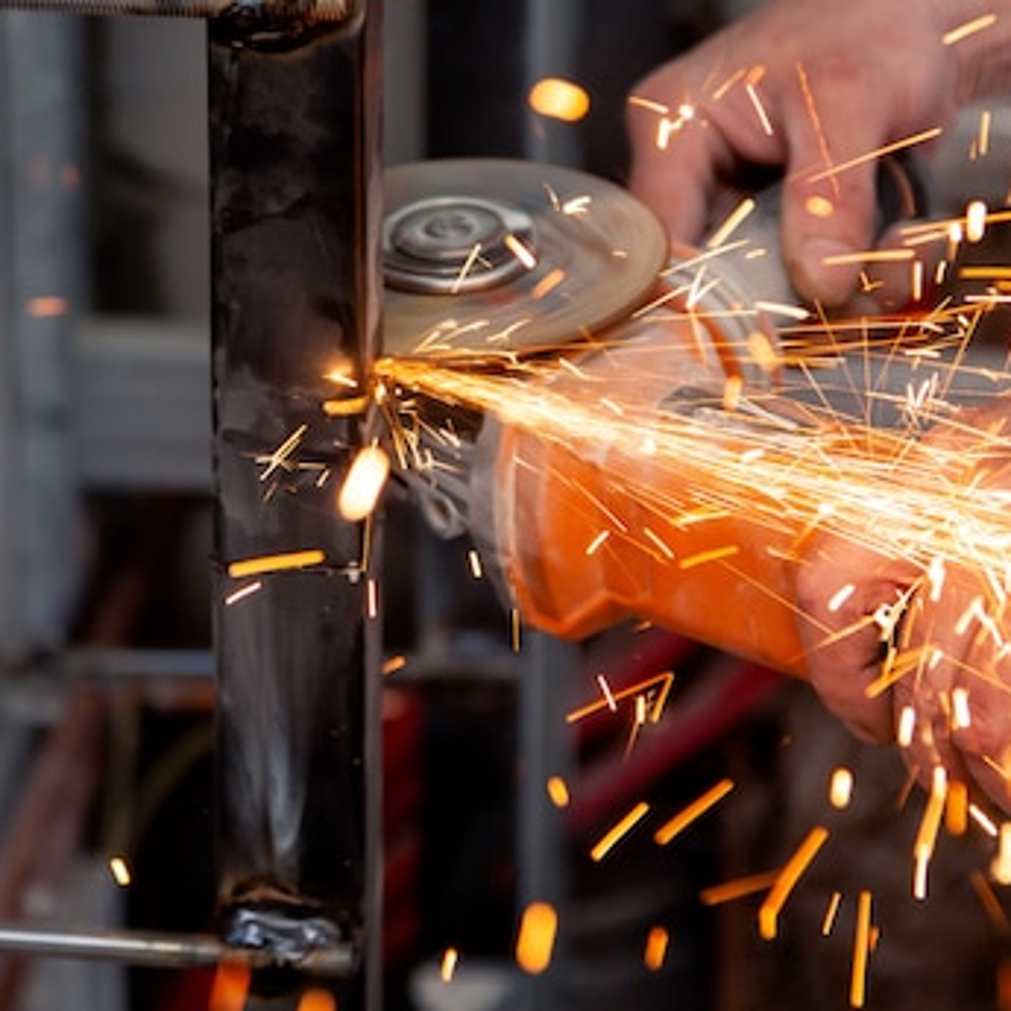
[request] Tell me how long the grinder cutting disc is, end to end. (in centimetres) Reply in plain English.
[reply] Around 12 centimetres, longest side.
